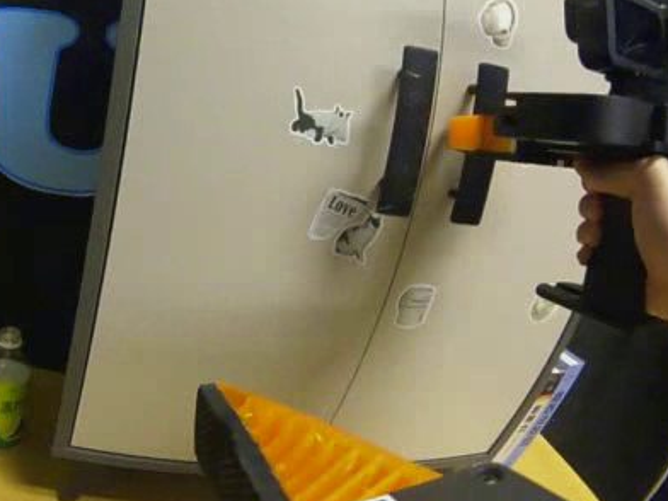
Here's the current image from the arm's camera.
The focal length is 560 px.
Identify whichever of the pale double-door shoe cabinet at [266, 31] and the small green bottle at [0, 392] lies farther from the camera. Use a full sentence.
Depth comparison of the pale double-door shoe cabinet at [266, 31] and the small green bottle at [0, 392]: the farther is the small green bottle.
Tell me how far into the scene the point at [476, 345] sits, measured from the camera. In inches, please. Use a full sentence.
As far as I can tell, the point at [476, 345] is 22.0 inches from the camera.
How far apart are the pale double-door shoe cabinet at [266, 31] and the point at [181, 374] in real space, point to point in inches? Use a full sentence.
The distance of the pale double-door shoe cabinet at [266, 31] from the point at [181, 374] is about 13.8 inches.
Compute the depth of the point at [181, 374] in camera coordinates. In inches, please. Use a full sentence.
The point at [181, 374] has a depth from the camera of 19.4 inches.
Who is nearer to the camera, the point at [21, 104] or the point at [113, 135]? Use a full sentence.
Between the point at [21, 104] and the point at [113, 135], the one more in the foreground is the point at [113, 135].
